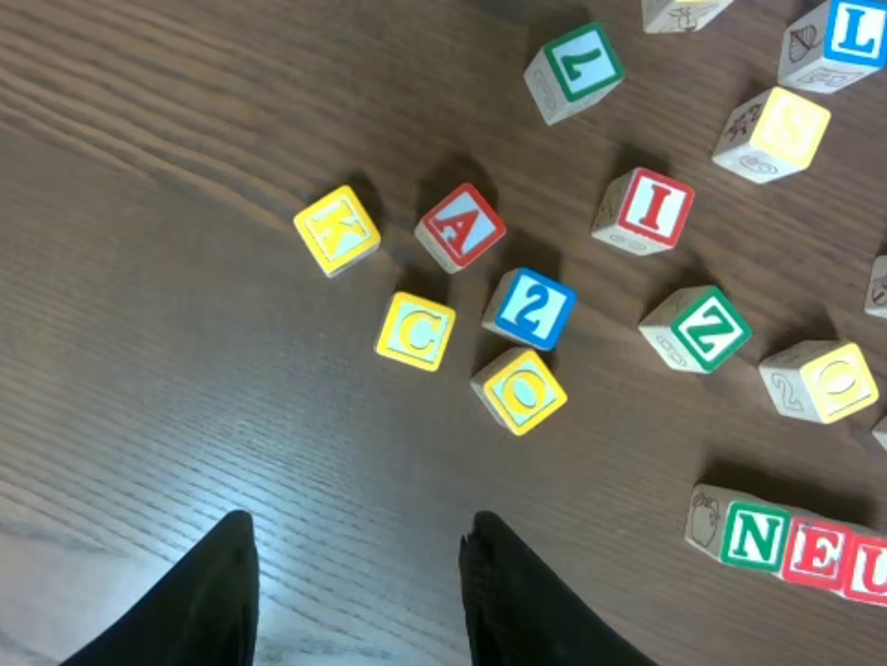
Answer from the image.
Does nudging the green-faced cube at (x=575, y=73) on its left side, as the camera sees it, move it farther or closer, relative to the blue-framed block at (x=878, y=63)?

closer

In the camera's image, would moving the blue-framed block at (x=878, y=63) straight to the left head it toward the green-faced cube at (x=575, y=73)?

yes

